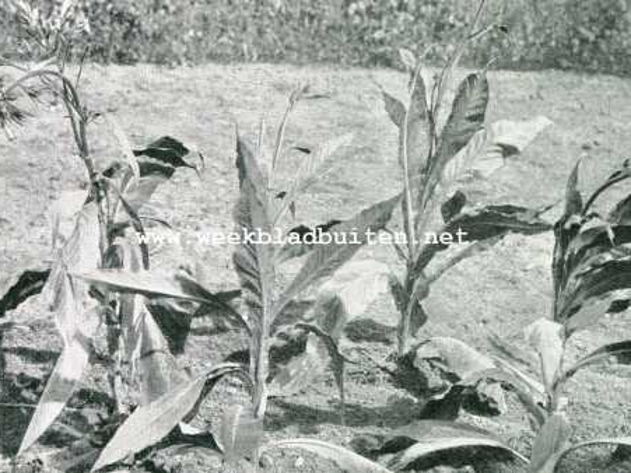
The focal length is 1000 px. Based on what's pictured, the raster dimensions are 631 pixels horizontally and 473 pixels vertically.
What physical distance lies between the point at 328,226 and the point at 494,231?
475 mm

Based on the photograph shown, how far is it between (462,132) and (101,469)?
4.48 ft

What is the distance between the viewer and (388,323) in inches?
136

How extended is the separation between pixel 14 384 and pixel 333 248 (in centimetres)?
116

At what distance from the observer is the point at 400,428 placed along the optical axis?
2.43 m

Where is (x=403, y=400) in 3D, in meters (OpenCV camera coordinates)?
(0.26, 0.48, 2.95)

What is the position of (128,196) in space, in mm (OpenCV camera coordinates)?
(-498, -106, 2656)

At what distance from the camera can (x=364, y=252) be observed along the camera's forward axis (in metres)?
4.05

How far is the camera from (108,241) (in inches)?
100

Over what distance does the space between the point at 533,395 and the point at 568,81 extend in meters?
4.13

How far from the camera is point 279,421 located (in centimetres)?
281

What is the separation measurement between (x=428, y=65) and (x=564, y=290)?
4.05 metres

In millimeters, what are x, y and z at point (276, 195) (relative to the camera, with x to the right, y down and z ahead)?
(-108, -114, 2761)

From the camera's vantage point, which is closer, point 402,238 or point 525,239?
point 402,238

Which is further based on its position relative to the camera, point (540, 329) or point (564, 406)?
point (564, 406)

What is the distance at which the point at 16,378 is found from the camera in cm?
293

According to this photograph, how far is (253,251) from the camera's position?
7.34 feet

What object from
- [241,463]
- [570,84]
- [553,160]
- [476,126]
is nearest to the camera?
[241,463]

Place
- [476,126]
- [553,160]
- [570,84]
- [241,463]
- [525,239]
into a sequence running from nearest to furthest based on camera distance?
[241,463] < [476,126] < [525,239] < [553,160] < [570,84]

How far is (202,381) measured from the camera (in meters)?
2.26

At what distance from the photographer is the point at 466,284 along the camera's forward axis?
150 inches

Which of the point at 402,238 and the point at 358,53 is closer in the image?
the point at 402,238

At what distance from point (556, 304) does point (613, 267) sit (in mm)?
272
